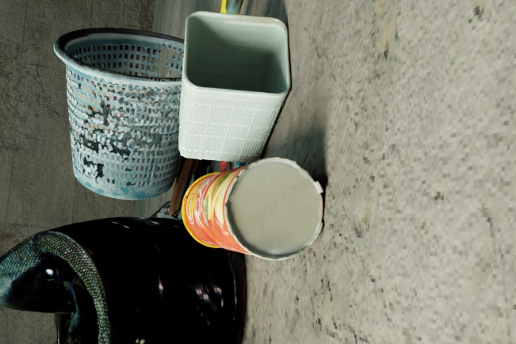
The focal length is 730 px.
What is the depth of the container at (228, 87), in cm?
66.4
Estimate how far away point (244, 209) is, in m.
0.55
